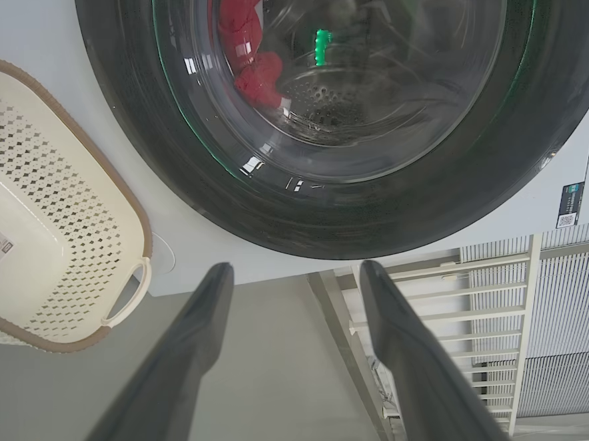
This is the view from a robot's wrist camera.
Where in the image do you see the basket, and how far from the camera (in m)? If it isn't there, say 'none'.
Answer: (69, 205), 0.453 m
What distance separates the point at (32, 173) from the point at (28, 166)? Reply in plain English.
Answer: Somewhere around 0.010 m.
